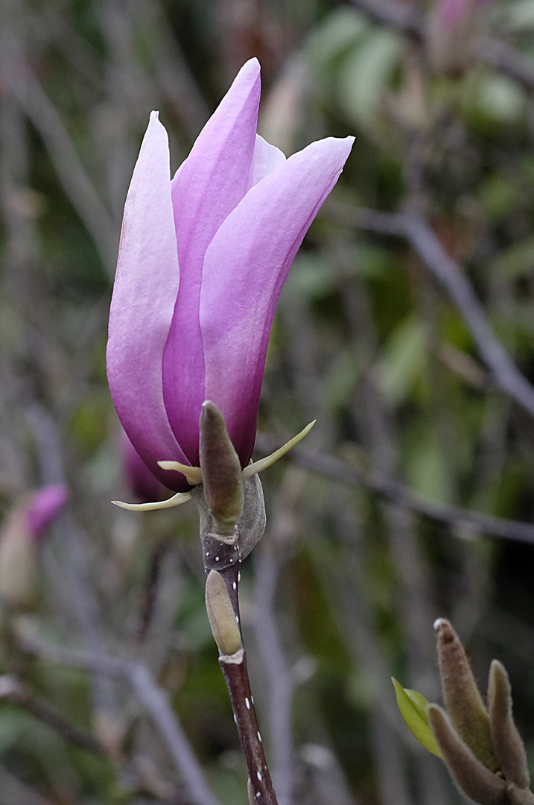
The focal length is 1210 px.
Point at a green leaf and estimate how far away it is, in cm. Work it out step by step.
Position in the image: (415, 716)
Endpoints: (392, 676), (439, 756)
Apparent size = √((439 − 392)² + (756 − 676)²) = 93 px
True size ≈ 1.8 cm
Depth = focal length × true size / apparent size = 1210 × 1.8 / 93 = 23.4 cm
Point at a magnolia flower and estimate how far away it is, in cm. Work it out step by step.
Position in the image: (207, 278)
Endpoints: (155, 474), (255, 59)
Apparent size = √((255 − 155)² + (474 − 59)²) = 427 px
True size ≈ 8.1 cm
Depth = focal length × true size / apparent size = 1210 × 8.1 / 427 = 23.0 cm
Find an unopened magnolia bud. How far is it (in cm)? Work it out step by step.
Position in the image: (463, 695)
Endpoints: (439, 619), (491, 771)
Apparent size = √((491 − 439)² + (771 − 619)²) = 161 px
True size ≈ 2.8 cm
Depth = focal length × true size / apparent size = 1210 × 2.8 / 161 = 21.0 cm
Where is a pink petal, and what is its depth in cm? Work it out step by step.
Position in the image: (195, 232)
Endpoints: (189, 458), (247, 62)
Apparent size = √((247 − 189)² + (458 − 62)²) = 400 px
True size ≈ 7.6 cm
Depth = focal length × true size / apparent size = 1210 × 7.6 / 400 = 23.0 cm
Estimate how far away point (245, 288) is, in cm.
22.7
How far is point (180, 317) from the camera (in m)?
0.231
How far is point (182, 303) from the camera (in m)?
0.231
